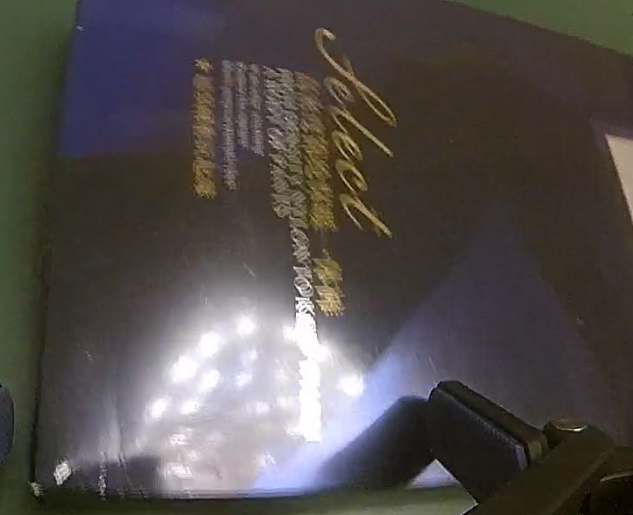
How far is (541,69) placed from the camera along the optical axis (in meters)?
0.23

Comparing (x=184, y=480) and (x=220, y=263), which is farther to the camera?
(x=220, y=263)

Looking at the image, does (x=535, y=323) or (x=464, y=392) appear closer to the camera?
(x=464, y=392)

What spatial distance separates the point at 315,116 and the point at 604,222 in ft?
0.35

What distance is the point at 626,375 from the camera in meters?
0.19

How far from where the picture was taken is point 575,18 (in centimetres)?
34.9

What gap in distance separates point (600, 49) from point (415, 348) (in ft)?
0.57

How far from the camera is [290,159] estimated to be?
0.566ft

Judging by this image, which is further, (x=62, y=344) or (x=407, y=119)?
(x=407, y=119)

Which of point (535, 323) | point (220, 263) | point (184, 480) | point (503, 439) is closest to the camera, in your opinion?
point (503, 439)

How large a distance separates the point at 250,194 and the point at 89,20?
69mm

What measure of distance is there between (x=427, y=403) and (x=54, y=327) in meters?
0.09

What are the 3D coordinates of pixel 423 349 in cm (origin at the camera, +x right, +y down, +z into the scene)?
(2.7, 2.3, 16.4)

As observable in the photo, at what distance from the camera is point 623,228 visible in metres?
0.21

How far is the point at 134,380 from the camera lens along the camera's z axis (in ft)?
0.45

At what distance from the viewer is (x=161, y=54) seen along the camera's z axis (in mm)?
172

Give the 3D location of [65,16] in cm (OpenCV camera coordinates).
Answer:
(-9.4, -9.3, 22.7)

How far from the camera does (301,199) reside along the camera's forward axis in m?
0.17

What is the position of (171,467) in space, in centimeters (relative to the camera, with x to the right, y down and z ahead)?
(-3.0, 4.4, 13.1)

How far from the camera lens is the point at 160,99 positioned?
16.6 centimetres

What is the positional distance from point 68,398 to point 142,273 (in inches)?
1.32

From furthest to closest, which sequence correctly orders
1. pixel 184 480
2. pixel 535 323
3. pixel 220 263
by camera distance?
pixel 535 323
pixel 220 263
pixel 184 480

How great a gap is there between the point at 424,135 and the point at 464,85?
0.102 feet
